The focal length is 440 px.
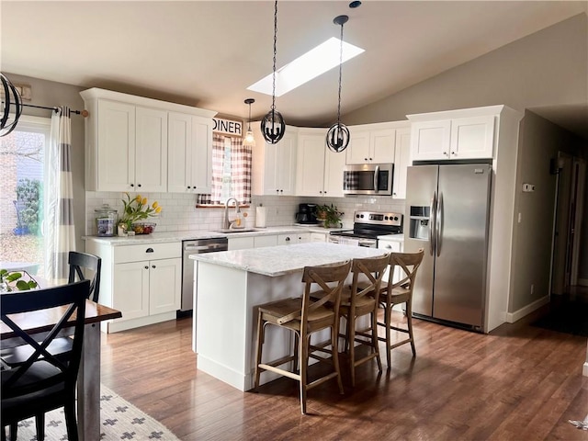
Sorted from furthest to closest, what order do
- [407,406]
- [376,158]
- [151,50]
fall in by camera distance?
[376,158]
[151,50]
[407,406]

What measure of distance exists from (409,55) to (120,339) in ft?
14.1

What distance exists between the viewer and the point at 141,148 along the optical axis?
470cm

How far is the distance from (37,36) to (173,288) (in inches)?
105

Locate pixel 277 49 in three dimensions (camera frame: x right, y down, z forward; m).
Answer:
(-0.17, -1.72, 4.42)

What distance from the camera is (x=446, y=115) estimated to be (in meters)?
4.88

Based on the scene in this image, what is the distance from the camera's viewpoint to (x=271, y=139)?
3529mm

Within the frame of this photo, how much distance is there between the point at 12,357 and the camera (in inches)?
94.0

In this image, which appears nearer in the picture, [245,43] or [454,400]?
[454,400]

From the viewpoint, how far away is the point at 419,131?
515cm

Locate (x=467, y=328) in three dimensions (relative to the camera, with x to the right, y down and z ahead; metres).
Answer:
(1.90, 1.18, 4.84)

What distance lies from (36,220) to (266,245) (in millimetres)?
2597

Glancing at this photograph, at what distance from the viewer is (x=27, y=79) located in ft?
13.6

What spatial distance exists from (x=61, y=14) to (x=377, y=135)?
3.88m

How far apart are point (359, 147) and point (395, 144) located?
21.5 inches

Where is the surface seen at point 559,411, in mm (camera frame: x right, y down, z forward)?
(1823, 1311, 3033)

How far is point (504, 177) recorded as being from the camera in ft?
15.9

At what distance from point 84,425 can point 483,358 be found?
3.26 m

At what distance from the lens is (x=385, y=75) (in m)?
5.48

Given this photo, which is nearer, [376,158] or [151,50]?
[151,50]

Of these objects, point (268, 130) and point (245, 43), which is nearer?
point (268, 130)

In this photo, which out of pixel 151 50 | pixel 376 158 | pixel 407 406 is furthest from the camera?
pixel 376 158

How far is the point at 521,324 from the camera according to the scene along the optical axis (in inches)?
200
